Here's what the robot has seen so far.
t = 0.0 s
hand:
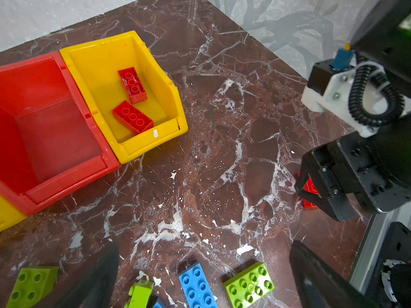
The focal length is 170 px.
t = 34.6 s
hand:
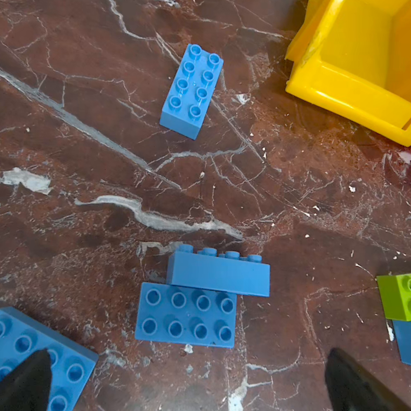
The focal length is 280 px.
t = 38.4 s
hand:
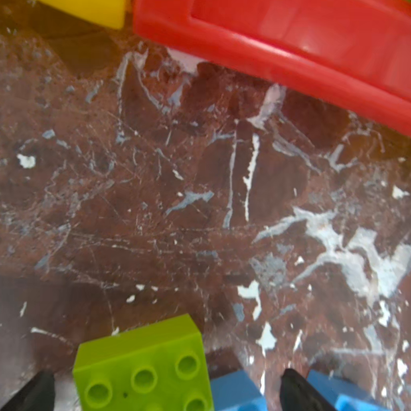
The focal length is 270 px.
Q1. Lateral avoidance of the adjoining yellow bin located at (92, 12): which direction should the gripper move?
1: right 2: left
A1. 1

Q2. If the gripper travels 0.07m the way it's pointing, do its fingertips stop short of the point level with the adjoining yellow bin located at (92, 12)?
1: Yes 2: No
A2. 2

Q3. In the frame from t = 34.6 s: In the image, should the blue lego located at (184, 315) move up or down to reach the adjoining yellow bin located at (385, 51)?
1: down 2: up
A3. 2

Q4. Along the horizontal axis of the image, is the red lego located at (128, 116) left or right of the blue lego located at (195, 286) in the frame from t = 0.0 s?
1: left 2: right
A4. 1

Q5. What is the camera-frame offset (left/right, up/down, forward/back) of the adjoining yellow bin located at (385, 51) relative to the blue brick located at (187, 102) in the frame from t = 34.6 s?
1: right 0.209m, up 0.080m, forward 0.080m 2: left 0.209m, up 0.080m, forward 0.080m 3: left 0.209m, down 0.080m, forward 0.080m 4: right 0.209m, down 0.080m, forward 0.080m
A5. 1

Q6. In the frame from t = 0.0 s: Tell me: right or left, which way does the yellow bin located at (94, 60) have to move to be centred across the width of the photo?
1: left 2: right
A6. 2

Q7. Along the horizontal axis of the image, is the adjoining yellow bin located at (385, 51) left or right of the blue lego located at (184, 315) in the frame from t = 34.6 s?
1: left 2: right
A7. 2

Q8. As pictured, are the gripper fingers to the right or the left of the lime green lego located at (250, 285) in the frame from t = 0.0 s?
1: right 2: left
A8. 2

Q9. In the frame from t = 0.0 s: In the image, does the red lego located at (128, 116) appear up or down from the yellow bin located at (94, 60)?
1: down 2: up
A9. 1

